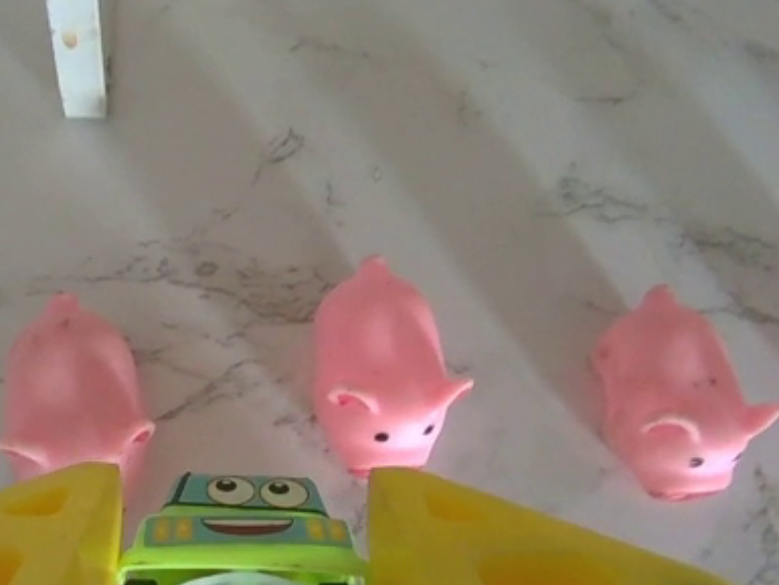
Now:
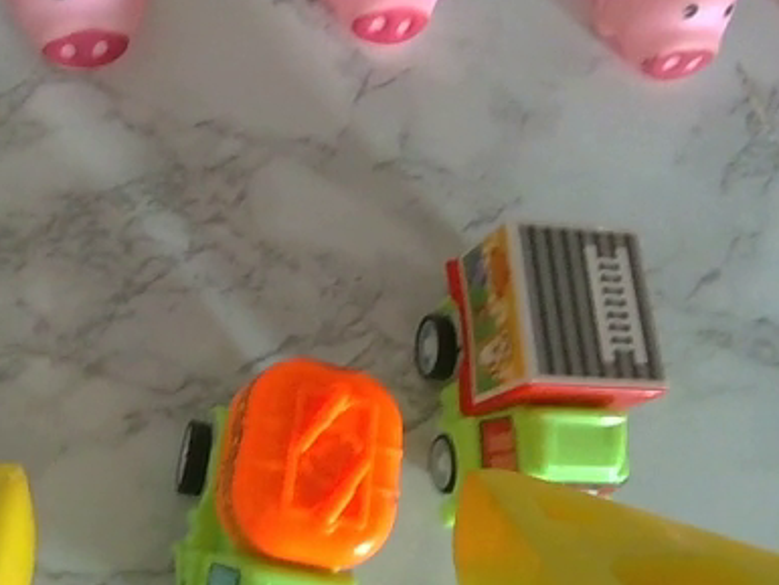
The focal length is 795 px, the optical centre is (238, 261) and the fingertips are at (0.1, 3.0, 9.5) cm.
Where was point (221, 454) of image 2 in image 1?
out of view
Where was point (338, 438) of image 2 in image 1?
out of view
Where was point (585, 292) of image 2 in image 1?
out of view
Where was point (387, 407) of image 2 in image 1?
out of view
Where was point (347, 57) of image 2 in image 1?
[343, 488]
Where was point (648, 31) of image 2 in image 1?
[654, 470]
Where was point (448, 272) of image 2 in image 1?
out of view
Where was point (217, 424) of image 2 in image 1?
out of view
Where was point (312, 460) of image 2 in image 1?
out of view
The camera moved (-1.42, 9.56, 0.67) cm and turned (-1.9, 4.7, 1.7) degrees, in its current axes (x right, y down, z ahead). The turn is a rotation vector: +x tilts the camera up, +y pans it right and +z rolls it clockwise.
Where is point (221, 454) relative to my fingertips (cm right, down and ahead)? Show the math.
Same point in image 1: out of view, so can't triangulate
Depth by eye: about 12.7 cm
Right of the camera = (x - centre x) * depth / focal length = (221 - 238) * 12.7 / 795 = -0.3 cm
Down from the camera = (y - centre y) * depth / focal length = (454 - 261) * 12.7 / 795 = 3.1 cm
From the fingertips = (right, down, depth) - fingertips = (-0.3, 3.1, 12.7) - (0.1, 3.0, 9.5) = (-0.4, 0.1, 3.2) cm
If I closed now, would that point be between the fingertips? no
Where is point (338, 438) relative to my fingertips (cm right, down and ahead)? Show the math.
Same point in image 1: out of view, so can't triangulate
Depth by eye: about 11.4 cm
Right of the camera = (x - centre x) * depth / focal length = (338 - 238) * 11.4 / 795 = 1.4 cm
Down from the camera = (y - centre y) * depth / focal length = (438 - 261) * 11.4 / 795 = 2.5 cm
From the fingertips = (right, down, depth) - fingertips = (1.4, 2.5, 11.4) - (0.1, 3.0, 9.5) = (1.3, -0.5, 1.9) cm
If I closed now, would that point be between the fingertips? no
